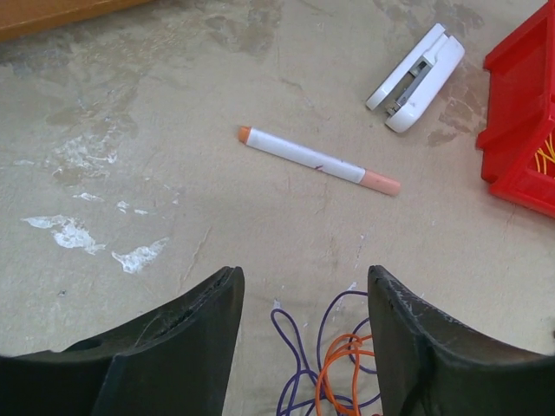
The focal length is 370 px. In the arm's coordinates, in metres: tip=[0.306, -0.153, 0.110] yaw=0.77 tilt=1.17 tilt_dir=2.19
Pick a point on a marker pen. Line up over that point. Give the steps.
Marker pen: pixel (319, 161)
Going straight down, the gripper lands at: (259, 296)
Error right in the picture ≈ 0.034 m
Error up in the picture ≈ 0.092 m
Picture right, in the arm's axes = (cos(yaw), sin(yaw)) = (cos(0.77), sin(0.77)) = (0.718, 0.696)
Picture up, in the arm's axes = (-sin(yaw), cos(yaw)) = (-0.696, 0.718)
Move = error right × picture right + error up × picture up = 0.034 × (0.718, 0.696) + 0.092 × (-0.696, 0.718) = (-0.040, 0.090) m
Goal = tip + move = (0.306, -0.153) + (-0.040, 0.090) = (0.266, -0.063) m
Length of the move = √((-0.040)² + 0.090²) = 0.098 m
Already lined up (within 0.02 m)? 0.098 ≥ 0.02, so no
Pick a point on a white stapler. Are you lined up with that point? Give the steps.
White stapler: pixel (414, 78)
Going straight down, the gripper lands at: (259, 296)
Error right in the picture ≈ 0.108 m
Error up in the picture ≈ 0.171 m
Picture right, in the arm's axes = (cos(yaw), sin(yaw)) = (cos(0.77), sin(0.77)) = (0.718, 0.696)
Picture up, in the arm's axes = (-sin(yaw), cos(yaw)) = (-0.696, 0.718)
Move = error right × picture right + error up × picture up = 0.108 × (0.718, 0.696) + 0.171 × (-0.696, 0.718) = (-0.041, 0.198) m
Goal = tip + move = (0.306, -0.153) + (-0.041, 0.198) = (0.265, 0.045) m
Length of the move = √((-0.041)² + 0.198²) = 0.202 m
Lined up (within 0.02 m)? 0.202 ≥ 0.02, so no
